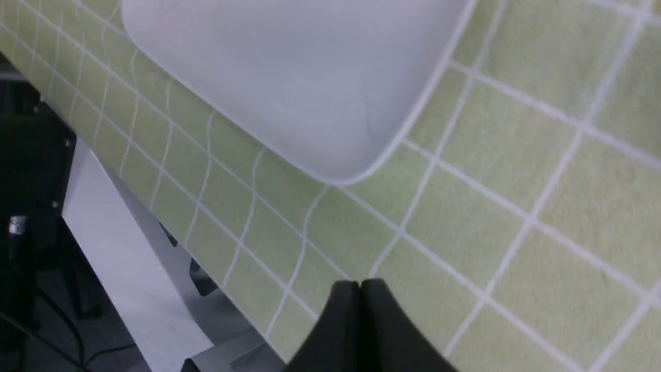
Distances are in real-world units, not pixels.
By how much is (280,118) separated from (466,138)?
10.9 centimetres

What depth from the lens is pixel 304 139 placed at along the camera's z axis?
0.831 feet

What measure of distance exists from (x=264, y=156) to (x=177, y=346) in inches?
10.10

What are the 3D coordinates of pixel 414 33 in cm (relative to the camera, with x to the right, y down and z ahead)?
(3.4, -7.3, 21.4)

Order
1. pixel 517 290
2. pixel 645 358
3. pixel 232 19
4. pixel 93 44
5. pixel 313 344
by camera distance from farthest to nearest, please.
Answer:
pixel 93 44, pixel 232 19, pixel 517 290, pixel 645 358, pixel 313 344

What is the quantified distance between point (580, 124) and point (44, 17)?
0.50m

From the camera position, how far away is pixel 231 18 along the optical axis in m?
0.29

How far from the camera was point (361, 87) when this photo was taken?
234 millimetres

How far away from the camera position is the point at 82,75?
423 mm

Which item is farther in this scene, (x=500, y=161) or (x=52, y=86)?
(x=52, y=86)

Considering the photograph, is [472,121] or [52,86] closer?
[472,121]

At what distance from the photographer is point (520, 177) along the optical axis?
0.20 m

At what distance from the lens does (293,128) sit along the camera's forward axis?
0.26m

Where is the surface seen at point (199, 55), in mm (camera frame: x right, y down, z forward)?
(-92, -91, 306)

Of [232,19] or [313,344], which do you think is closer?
[313,344]

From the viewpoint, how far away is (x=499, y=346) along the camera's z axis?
21.2cm

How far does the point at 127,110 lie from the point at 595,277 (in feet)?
1.15

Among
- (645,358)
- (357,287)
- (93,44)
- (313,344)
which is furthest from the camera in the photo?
(93,44)

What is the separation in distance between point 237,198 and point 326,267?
83mm

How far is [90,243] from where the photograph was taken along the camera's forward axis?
50.8cm

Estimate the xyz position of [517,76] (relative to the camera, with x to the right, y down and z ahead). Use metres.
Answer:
(0.073, -0.049, 0.193)

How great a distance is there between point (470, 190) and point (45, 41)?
45.6cm

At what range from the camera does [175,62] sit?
1.027 feet
